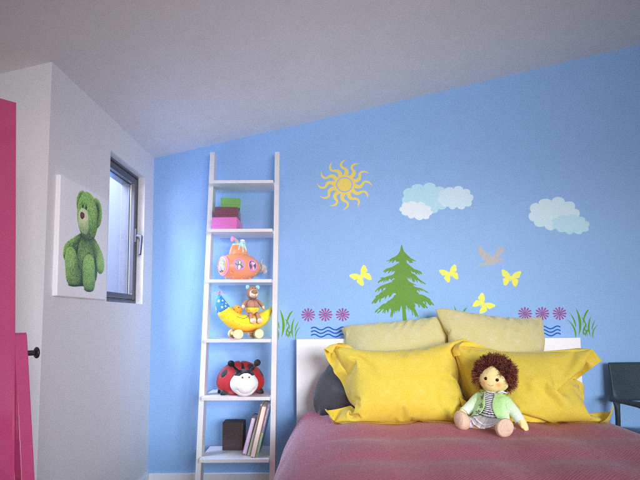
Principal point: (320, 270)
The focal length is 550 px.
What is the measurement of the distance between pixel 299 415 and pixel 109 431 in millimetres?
969

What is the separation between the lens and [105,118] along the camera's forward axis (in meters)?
2.48

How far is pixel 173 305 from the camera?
123 inches

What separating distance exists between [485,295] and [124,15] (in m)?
2.26

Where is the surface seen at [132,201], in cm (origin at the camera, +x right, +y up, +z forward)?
(-100, 37, 297)

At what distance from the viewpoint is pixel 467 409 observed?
7.64 ft

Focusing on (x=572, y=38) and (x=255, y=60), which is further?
(x=572, y=38)

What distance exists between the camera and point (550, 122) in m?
3.20

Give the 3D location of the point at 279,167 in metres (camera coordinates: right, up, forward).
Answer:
(-0.23, 0.58, 3.10)

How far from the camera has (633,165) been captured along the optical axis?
3.18 m

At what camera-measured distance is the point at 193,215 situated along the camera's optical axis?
124 inches

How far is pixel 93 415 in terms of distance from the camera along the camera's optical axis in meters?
2.33

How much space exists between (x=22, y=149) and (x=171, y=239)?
48.6 inches

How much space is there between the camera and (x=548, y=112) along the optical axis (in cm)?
320

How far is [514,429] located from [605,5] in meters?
2.01

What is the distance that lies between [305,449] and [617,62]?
112 inches

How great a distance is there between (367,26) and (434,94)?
3.45ft

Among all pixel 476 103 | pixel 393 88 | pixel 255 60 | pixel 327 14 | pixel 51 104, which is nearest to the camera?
pixel 51 104

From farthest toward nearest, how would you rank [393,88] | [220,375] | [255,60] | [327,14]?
1. [393,88]
2. [220,375]
3. [255,60]
4. [327,14]

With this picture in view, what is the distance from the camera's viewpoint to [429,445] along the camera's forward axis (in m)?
1.95

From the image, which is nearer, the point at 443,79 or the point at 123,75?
the point at 123,75

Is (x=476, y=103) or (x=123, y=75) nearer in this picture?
(x=123, y=75)

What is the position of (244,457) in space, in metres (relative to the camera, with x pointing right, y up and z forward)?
(-0.37, -0.91, 2.71)
